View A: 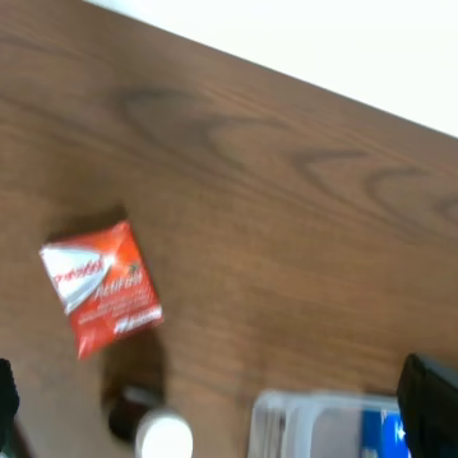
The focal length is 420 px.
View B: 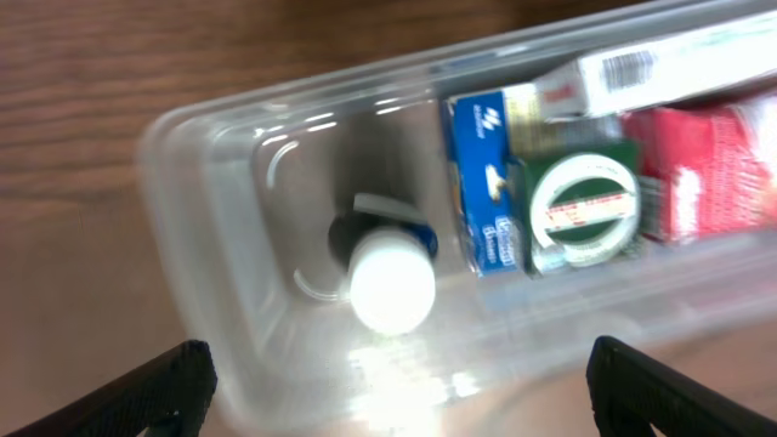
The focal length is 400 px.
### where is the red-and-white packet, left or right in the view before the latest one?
left

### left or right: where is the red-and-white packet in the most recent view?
right

